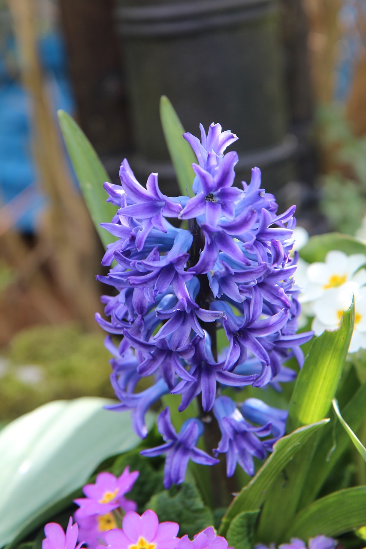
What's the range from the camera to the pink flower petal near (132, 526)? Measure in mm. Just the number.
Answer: 303
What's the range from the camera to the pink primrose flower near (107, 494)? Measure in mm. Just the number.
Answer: 339
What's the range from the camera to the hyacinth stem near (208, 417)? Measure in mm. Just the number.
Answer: 339
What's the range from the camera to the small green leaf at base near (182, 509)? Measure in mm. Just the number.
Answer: 338
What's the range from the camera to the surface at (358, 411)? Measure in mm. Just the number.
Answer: 338
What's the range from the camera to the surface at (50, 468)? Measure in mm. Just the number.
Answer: 375
